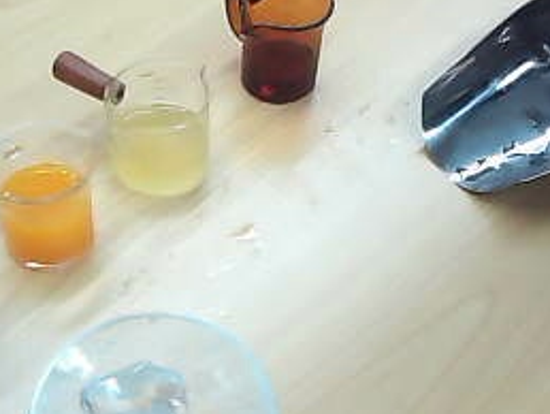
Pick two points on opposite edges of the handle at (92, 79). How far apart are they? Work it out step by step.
Real span ≈ 4.8 cm
Edges: (54, 60), (123, 95)
Span in the image = √((123 - 54)² + (95 - 60)²) = 77 px
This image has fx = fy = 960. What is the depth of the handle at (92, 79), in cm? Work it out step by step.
Distance = focal length · real span / span in the image = 960 · 4.8 / 77 = 59.8 cm
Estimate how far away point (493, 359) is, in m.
0.499
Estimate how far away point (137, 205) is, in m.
0.565
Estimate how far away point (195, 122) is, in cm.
54.9
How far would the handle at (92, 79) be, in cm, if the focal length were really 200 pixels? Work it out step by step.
Distance = focal length · real span / span in the image = 200 · 4.8 / 77 = 12.5 cm
